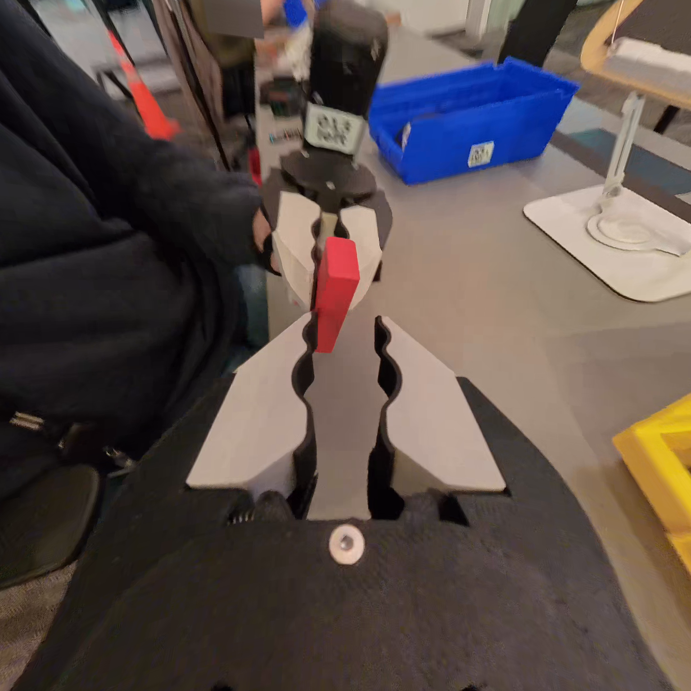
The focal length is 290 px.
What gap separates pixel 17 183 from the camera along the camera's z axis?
0.206 meters

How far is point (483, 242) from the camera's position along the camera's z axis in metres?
0.419

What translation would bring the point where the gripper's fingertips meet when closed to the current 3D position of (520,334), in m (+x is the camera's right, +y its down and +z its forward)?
(0.193, 0.003, 0.168)

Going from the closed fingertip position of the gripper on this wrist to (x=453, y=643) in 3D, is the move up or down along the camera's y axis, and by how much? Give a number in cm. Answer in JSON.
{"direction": "down", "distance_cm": 5.6}

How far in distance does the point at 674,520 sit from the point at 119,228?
498 millimetres

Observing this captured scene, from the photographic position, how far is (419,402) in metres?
0.084

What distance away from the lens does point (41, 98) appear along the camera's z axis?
0.242 m

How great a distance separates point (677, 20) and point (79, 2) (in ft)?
17.244

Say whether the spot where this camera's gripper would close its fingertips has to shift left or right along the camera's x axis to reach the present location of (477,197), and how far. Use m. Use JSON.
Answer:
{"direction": "right", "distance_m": 0.222}

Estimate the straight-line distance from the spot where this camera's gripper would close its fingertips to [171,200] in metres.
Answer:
0.302

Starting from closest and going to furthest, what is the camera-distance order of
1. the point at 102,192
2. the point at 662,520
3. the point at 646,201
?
the point at 662,520 < the point at 102,192 < the point at 646,201

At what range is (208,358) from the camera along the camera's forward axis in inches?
14.44

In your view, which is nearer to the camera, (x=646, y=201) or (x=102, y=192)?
(x=102, y=192)

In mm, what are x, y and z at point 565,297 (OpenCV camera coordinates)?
(261, -57, 343)

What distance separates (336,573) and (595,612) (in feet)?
0.134

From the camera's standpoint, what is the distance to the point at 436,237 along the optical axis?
438 millimetres

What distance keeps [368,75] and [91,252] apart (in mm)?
257

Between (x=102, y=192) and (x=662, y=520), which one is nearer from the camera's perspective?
(x=662, y=520)

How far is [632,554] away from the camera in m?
0.203

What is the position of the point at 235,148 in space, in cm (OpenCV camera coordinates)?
(-88.2, -158.8, 233.2)

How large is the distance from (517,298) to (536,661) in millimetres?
375

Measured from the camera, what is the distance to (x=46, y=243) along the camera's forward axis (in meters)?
0.223

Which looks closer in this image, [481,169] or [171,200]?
[171,200]

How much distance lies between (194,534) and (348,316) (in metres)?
0.320

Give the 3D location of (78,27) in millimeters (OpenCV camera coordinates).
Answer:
(-2880, -3437, 3133)

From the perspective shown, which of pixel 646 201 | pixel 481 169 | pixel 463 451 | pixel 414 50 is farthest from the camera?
pixel 414 50

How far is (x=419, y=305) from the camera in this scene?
0.363 metres
